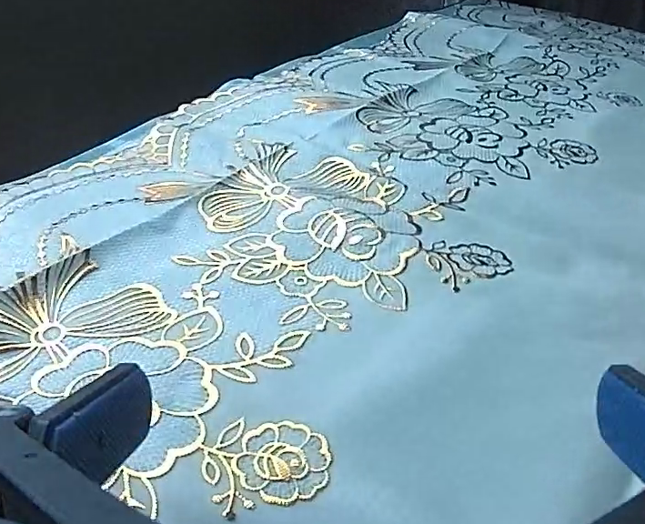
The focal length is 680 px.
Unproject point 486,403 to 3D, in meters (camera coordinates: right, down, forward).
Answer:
(0.047, 0.042, 0.192)

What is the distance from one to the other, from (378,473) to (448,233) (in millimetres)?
125

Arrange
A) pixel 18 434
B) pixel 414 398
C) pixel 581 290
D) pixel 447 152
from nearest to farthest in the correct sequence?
pixel 18 434
pixel 414 398
pixel 581 290
pixel 447 152

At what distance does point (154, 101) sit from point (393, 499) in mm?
672

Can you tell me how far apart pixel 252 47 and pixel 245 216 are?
556mm

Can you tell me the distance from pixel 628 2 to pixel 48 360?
833 millimetres

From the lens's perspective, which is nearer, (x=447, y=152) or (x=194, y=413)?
(x=194, y=413)

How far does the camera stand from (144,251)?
25.2 centimetres

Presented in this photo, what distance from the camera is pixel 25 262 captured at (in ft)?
0.792

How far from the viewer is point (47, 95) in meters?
0.692

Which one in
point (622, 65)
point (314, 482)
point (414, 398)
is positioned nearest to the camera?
point (314, 482)

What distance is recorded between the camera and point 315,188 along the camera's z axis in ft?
0.969

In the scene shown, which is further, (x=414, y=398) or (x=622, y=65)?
(x=622, y=65)

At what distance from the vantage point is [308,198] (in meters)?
0.289

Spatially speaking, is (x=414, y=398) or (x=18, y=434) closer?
(x=18, y=434)

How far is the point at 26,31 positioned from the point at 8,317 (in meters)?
0.553

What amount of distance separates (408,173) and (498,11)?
0.380m

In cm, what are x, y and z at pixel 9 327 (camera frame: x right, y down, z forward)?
(-10.4, 2.3, 20.9)

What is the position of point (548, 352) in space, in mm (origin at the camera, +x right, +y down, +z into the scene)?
(72, 30, 210)

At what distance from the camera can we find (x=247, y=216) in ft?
0.907

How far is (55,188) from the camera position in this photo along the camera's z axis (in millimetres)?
294

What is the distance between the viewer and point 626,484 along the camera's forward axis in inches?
6.52

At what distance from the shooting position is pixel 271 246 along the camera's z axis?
25.8 cm
